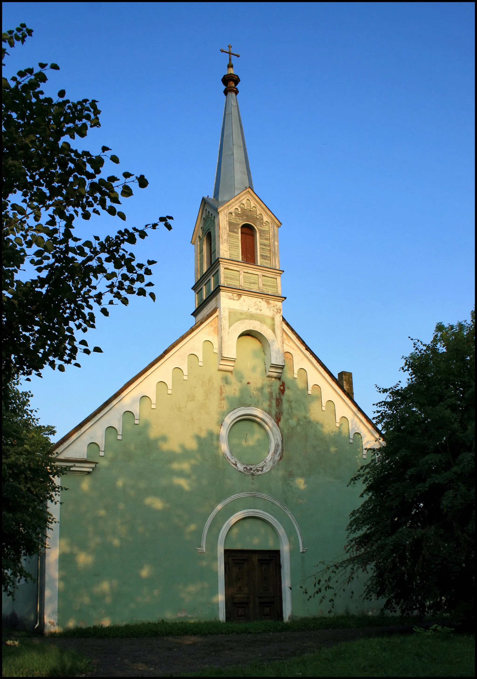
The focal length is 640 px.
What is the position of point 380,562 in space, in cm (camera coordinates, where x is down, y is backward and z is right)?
(444, -1267, 281)

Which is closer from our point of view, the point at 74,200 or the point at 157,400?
the point at 74,200

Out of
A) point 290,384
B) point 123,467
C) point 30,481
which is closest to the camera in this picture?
point 30,481

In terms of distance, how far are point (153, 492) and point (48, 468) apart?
4183 millimetres

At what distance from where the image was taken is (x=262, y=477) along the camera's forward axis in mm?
19125

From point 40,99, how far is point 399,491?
982 cm

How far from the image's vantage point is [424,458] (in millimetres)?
12375

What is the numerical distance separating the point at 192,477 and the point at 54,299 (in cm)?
899

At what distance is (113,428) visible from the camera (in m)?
17.6

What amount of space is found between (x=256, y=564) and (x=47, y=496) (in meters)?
7.25

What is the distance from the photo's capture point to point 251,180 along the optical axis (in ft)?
78.7

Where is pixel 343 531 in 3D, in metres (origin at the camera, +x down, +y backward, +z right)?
(5.91, -19.64, 3.22)

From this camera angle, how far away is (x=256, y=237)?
71.6 ft

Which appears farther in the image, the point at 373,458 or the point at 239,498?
the point at 239,498

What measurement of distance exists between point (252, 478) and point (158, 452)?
3.01 metres

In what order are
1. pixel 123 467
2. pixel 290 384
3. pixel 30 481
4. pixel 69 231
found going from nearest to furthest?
pixel 69 231 < pixel 30 481 < pixel 123 467 < pixel 290 384

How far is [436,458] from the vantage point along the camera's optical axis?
12227 millimetres

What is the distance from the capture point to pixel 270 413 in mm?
19938

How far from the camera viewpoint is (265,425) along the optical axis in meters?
19.8

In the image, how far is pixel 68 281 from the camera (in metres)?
10.9

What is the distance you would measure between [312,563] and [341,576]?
959 mm

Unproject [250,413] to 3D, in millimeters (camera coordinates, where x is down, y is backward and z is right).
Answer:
(2268, -19609, 376)

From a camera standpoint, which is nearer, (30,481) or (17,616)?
(30,481)
